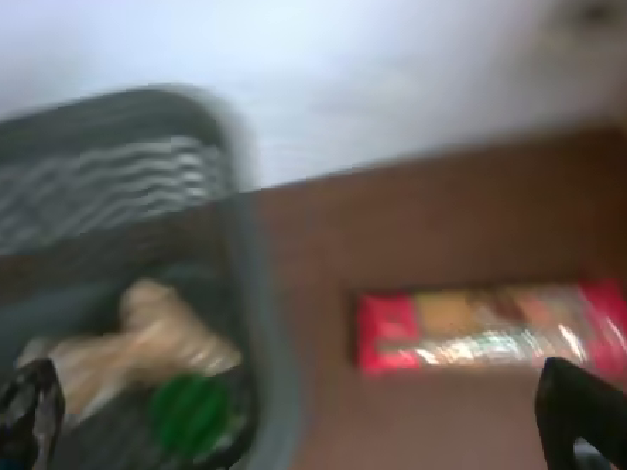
the basket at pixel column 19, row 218 less than 80 centimeters from the end effector fingertips
(Y/N)

Y

